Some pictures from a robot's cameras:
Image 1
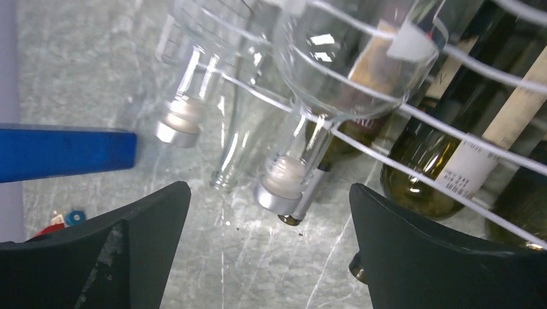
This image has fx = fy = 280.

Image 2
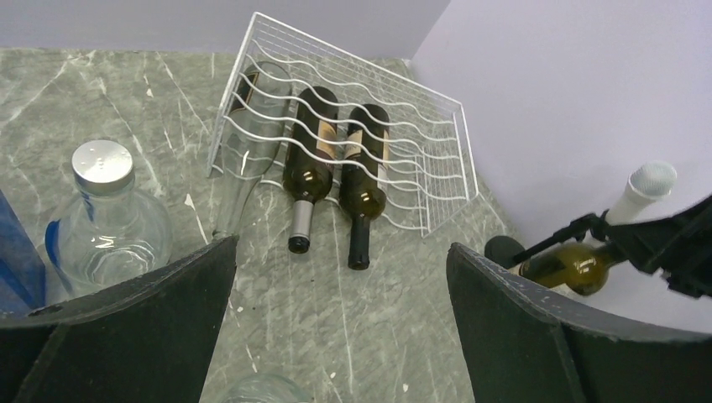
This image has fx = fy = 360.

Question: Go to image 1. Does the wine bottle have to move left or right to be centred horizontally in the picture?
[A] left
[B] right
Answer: [A] left

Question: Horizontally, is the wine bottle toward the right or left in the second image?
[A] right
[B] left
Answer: [A] right

